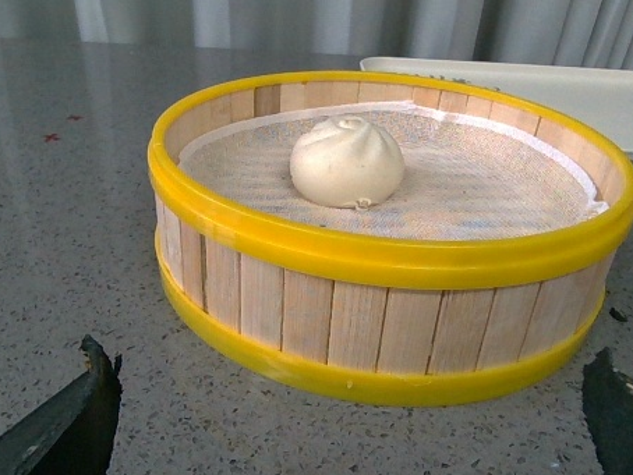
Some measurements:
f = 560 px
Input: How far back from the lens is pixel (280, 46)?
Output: Approx. 751 millimetres.
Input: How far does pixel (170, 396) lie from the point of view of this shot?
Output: Approx. 200 millimetres.
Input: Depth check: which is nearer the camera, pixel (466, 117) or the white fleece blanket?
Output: White fleece blanket not found.
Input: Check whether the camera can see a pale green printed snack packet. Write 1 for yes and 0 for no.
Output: 0
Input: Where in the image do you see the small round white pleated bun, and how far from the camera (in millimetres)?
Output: (347, 160), 273 millimetres
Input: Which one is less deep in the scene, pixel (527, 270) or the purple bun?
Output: Not in frame.
